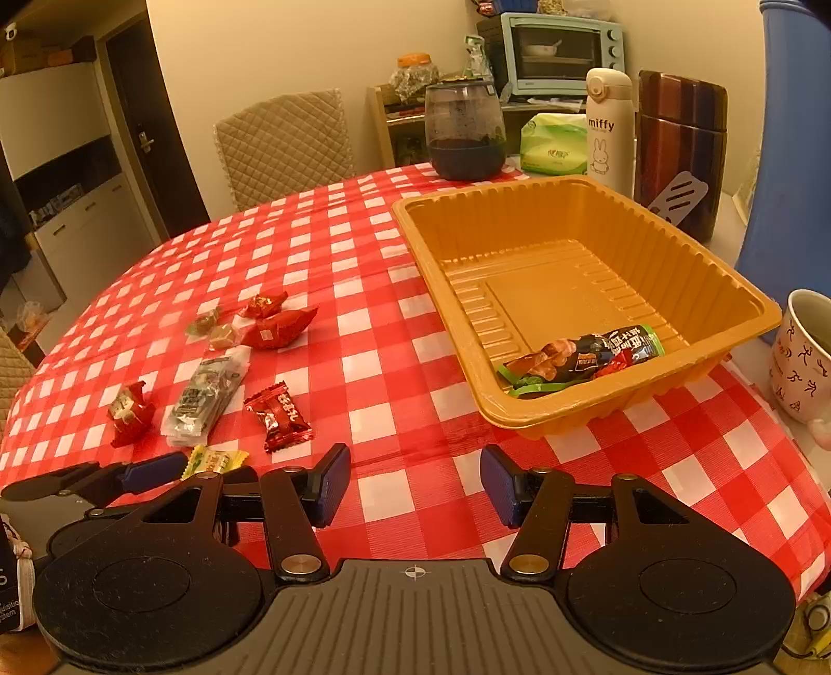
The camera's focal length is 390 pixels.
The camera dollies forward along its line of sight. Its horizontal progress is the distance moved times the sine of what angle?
Around 51 deg
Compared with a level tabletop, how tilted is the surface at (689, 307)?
Around 75 deg
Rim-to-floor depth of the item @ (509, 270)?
Around 0.063 m
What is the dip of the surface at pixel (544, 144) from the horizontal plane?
Around 64 deg
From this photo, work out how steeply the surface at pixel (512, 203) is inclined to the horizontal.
Around 71 deg
